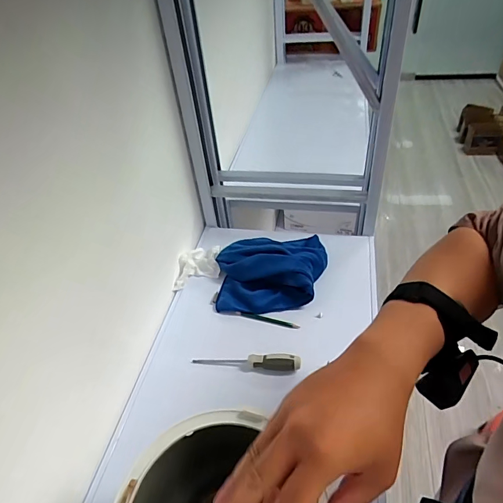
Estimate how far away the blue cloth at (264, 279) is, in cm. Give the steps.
Edge pixels: (215, 260), (327, 260)
Physical size parallel to the image plane ~ 23.4 cm
Apparent size = 327 - 215 = 112 px
Focal length ~ 380 px
Depth = focal length * physical size / apparent size = 380 * 23.4 / 112 = 79.4 cm
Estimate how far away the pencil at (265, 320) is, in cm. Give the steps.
Edge pixels: (239, 313), (299, 327)
Physical size parallel to the image plane ~ 12.0 cm
Apparent size = sqrt((299 - 239)**2 + (327 - 313)**2) = 62 px
Depth = focal length * physical size / apparent size = 380 * 12.0 / 62 = 73.5 cm
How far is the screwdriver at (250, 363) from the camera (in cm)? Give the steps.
Edge pixels: (191, 363), (301, 363)
Physical size parallel to the image plane ~ 18.9 cm
Apparent size = 301 - 191 = 110 px
Depth = focal length * physical size / apparent size = 380 * 18.9 / 110 = 65.3 cm
